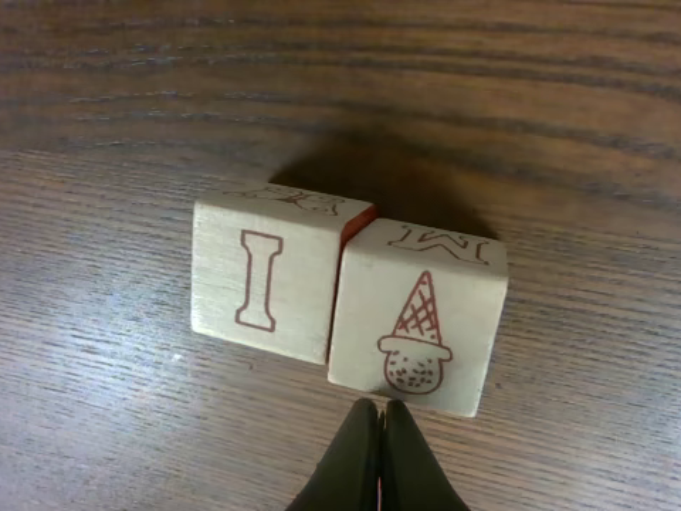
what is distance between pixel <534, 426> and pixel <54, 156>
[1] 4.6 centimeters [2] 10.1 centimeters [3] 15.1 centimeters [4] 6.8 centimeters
3
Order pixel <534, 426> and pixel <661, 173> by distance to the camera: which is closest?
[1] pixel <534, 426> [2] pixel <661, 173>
2
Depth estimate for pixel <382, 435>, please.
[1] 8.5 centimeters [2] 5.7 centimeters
1
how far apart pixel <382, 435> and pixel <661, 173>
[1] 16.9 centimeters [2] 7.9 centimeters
2
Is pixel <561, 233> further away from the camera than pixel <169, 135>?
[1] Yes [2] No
2
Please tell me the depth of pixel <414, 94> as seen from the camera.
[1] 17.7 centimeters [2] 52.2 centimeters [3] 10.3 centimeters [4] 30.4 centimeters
3
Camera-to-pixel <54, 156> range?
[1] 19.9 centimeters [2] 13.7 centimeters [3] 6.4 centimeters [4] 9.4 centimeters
2
